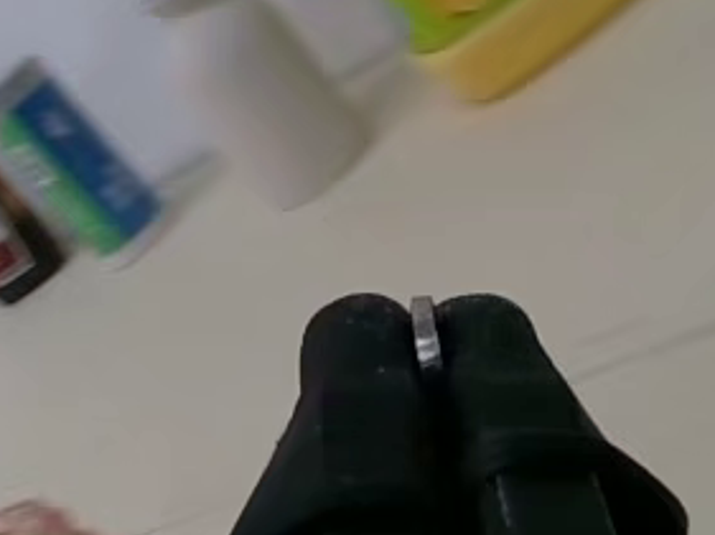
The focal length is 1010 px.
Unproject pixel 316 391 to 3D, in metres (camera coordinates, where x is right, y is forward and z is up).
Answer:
(-0.003, 0.081, -0.010)

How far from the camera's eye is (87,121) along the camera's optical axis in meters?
0.66

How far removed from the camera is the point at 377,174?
54.5 cm

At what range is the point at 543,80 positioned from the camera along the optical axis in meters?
0.51

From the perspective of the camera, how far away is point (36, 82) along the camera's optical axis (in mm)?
642

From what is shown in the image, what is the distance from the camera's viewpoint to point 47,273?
0.77 metres

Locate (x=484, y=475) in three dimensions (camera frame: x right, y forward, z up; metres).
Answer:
(0.009, 0.069, -0.014)

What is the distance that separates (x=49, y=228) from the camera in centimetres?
79.7

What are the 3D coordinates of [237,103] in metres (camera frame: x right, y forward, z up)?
(-0.066, 0.547, 0.090)

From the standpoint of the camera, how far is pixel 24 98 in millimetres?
636

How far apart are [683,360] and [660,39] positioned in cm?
21.5

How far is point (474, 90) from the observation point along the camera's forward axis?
512 mm

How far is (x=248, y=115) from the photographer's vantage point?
55.0cm

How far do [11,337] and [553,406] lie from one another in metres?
0.71
